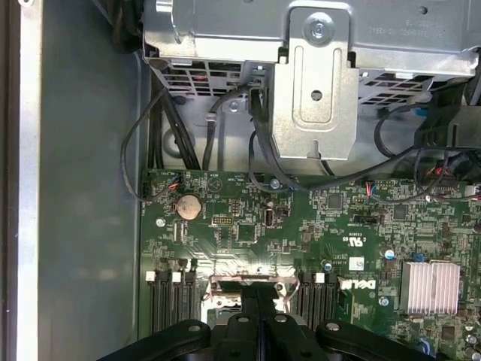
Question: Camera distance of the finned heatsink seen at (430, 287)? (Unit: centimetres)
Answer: About 25.2 centimetres from the camera.

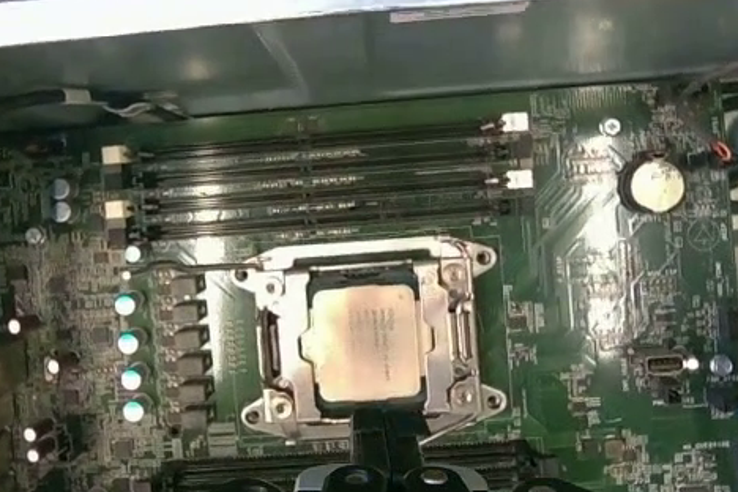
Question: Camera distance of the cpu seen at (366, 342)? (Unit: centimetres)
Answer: About 23.7 centimetres from the camera.

